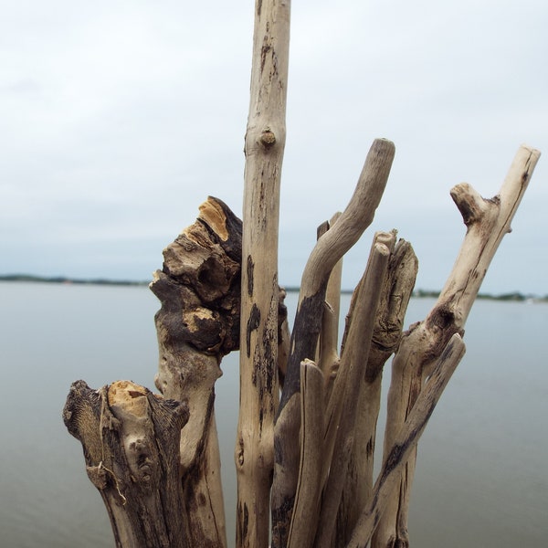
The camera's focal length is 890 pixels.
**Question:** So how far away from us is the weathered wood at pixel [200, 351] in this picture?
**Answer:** In this image, the depth of the weathered wood at pixel [200, 351] is roughly 60.1 centimetres.

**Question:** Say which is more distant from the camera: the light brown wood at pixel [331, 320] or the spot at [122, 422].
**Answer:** Of the light brown wood at pixel [331, 320] and the spot at [122, 422], the more distant from the viewpoint is the light brown wood at pixel [331, 320].

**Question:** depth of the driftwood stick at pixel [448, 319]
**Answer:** The driftwood stick at pixel [448, 319] lies at roughly 58.6 centimetres from the camera.

